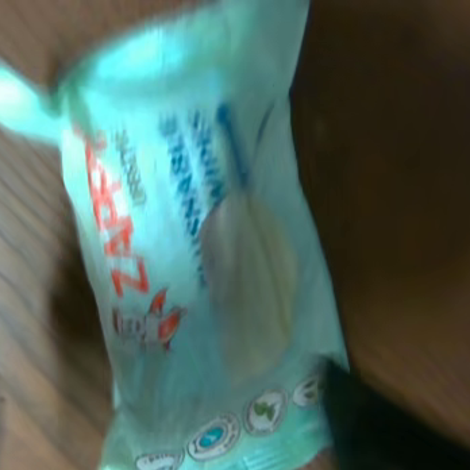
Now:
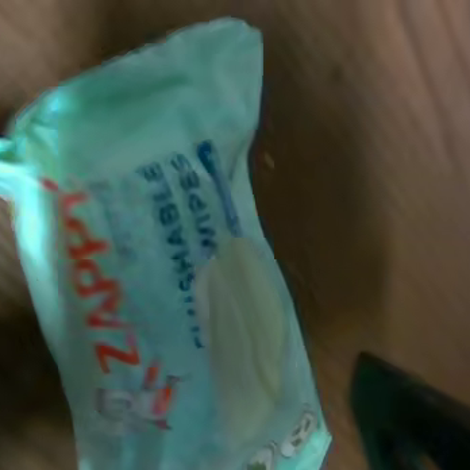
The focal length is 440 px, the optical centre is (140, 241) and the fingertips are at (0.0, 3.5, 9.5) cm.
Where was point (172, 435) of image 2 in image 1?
[175, 359]
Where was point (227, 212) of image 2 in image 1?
[239, 167]
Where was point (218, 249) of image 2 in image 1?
[226, 200]
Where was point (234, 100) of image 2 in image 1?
[267, 64]
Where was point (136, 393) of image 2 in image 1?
[144, 317]
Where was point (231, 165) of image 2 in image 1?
[259, 126]
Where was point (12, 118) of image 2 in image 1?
[61, 77]
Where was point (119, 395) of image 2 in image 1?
[130, 316]
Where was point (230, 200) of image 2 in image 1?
[245, 157]
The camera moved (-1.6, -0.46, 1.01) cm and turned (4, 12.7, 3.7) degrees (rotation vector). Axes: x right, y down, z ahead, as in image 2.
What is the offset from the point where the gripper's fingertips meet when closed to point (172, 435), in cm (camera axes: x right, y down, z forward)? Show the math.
Match in image 1: (175, 359)
Lens distortion: small
Without the rotation = (175, 359) rotated by (-4, -12.7, -3.7) degrees = (86, 394)
Disparity in x = 86 - 172 = -86 px
Pixels from centre = 86 - 140 = -54 px
Depth = (focal length * move right - pixels from centre * move ahead) / disparity = (440 * (-1.6) - (-54) * 1.01) / (-86) = (-704 - (-54.54)) / (-86) = -649.46 / (-86) = 7.6 cm
Right of the camera = (x - centre x) * depth / focal length = (172 - 140) * 7.6 / 440 = 0.6 cm
Down from the camera = (y - centre y) * depth / focal length = (435 - 241) * 7.6 / 440 = 3.4 cm
Offset = (right, down, depth) - fingertips = (0.6, 3.4, 7.6) - (0.0, 3.5, 9.5) = (0.6, -0.1, -1.9) cm
Would the fingertips close on that exact spot? yes
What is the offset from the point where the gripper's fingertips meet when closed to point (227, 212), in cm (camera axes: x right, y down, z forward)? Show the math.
Match in image 1: (239, 167)
Lens distortion: small
Without the rotation = (239, 167) rotated by (-4, -12.7, -3.7) degrees = (136, 197)
Disparity in x = 136 - 227 = -91 px
Pixels from centre = 136 - 140 = -4 px
Depth = (focal length * move right - pixels from centre * move ahead) / disparity = (440 * (-1.6) - (-4) * 1.01) / (-91) = (-704 - (-4.04)) / (-91) = -699.96 / (-91) = 7.7 cm
Right of the camera = (x - centre x) * depth / focal length = (227 - 140) * 7.7 / 440 = 1.5 cm
Down from the camera = (y - centre y) * depth / focal length = (212 - 241) * 7.7 / 440 = -0.5 cm
Offset = (right, down, depth) - fingertips = (1.5, -0.5, 7.7) - (0.0, 3.5, 9.5) = (1.5, -4.0, -1.8) cm
Would the fingertips close on that exact spot? no
